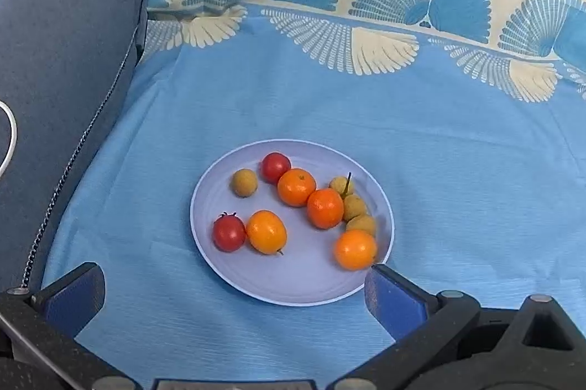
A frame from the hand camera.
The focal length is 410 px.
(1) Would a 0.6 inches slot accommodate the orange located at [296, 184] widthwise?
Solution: No.
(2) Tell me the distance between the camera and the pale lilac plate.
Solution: 14.0 inches.
